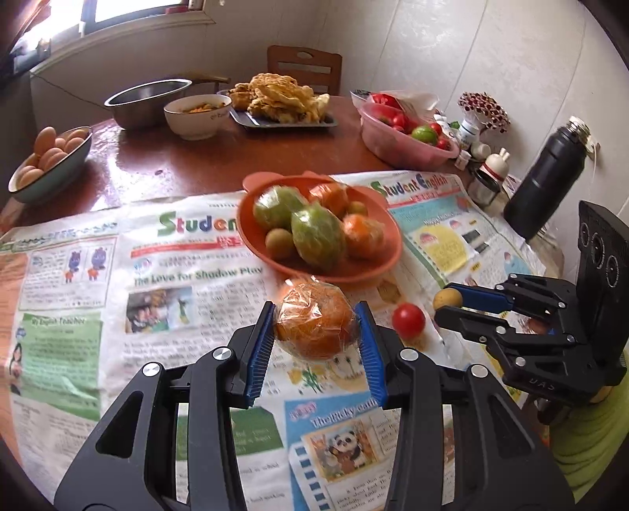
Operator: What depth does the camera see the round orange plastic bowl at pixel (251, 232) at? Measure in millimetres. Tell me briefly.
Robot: The round orange plastic bowl at pixel (251, 232) sits about 202 millimeters away.
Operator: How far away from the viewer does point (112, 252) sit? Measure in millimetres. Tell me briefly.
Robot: Somewhere near 170 millimeters.
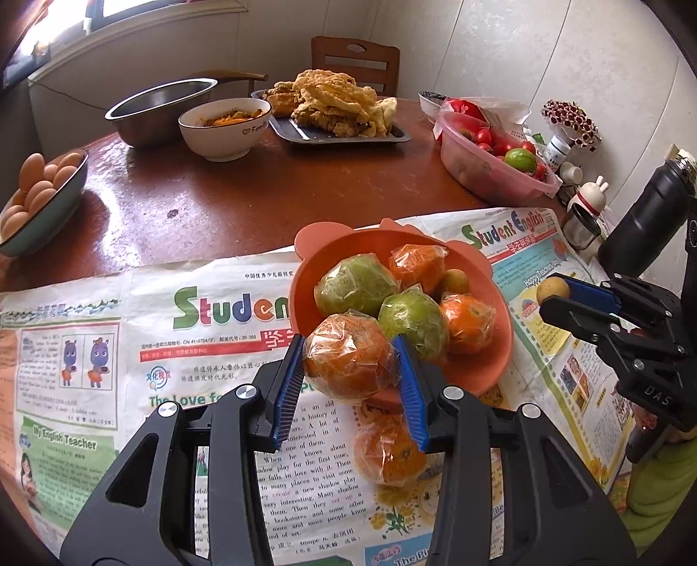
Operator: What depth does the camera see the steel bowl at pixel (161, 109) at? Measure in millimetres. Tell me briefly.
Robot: The steel bowl at pixel (161, 109) sits about 228 millimeters away.
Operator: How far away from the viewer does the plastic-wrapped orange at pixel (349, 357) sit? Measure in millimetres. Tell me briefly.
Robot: Somewhere near 98 millimeters.
